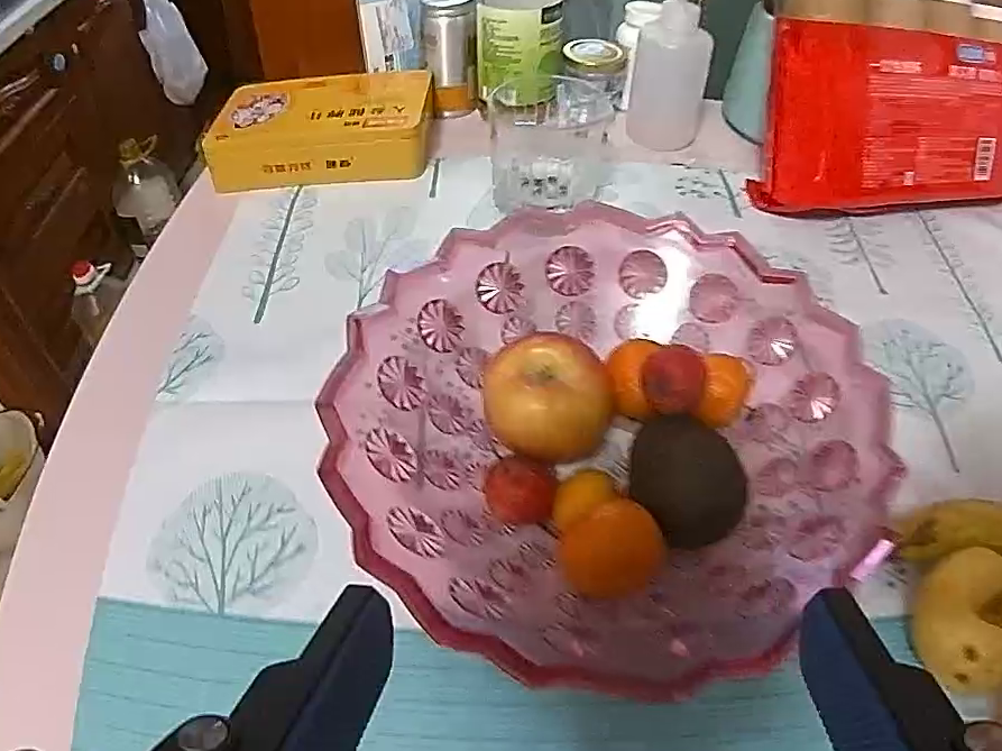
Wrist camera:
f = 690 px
> Which side of the small red fruit at (522, 492), right or left from the camera's view, is farther from the dark brown-green avocado for a hand to reach in?
Options: left | right
left
> If the picture were gradually cropped from its right side, which of the small red fruit at (522, 492) or the dark brown-green avocado would survive longer?
Options: the small red fruit | the dark brown-green avocado
the small red fruit
> If I pad the canvas so the tree-print cloth at (985, 290) ends up centred, which side needs the extra padding, left or right?
Options: left | right
right
